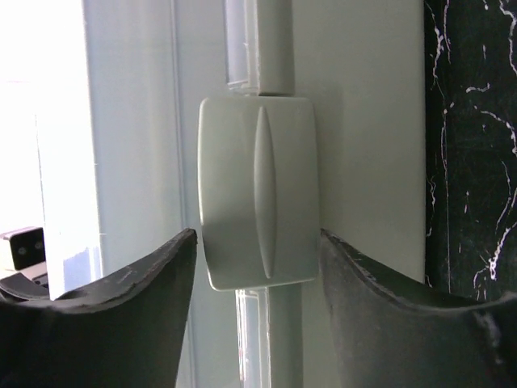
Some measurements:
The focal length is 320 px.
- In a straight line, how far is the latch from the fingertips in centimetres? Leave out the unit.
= 1.8
